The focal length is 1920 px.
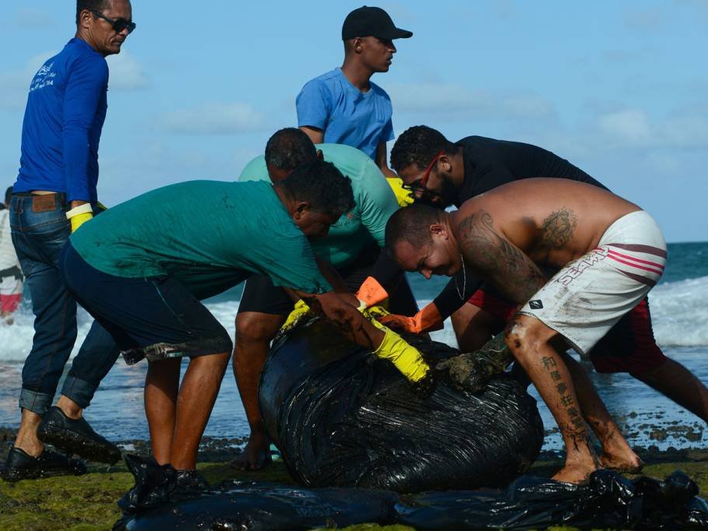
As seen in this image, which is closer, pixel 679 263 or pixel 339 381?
pixel 339 381

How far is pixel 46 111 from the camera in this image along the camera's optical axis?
28.7 feet

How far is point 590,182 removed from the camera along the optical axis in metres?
9.21

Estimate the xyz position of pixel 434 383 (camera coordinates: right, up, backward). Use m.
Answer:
(0.32, -0.47, -7.57)

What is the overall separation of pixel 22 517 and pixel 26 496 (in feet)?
2.76

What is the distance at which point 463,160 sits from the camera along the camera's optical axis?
348 inches

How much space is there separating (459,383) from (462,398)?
3.3 inches

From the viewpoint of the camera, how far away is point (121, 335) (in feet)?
25.3

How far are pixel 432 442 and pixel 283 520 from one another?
4.48 ft

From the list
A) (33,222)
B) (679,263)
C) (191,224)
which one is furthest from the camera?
(679,263)

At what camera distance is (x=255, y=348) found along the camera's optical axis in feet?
30.7

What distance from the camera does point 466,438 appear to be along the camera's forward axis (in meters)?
7.39

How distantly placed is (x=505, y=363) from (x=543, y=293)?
35cm

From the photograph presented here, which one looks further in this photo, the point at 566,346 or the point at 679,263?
the point at 679,263

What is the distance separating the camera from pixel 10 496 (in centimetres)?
798

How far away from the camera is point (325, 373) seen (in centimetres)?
778

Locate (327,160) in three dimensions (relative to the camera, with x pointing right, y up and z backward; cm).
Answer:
(-12, 48, -878)

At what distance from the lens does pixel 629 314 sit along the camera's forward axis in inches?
341

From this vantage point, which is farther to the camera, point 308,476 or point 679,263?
point 679,263

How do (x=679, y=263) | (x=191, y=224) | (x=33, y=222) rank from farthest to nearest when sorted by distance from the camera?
(x=679, y=263), (x=33, y=222), (x=191, y=224)

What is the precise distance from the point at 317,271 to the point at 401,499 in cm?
93

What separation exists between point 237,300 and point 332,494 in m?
47.8

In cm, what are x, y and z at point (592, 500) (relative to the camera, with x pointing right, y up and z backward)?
(77, -76, -617)
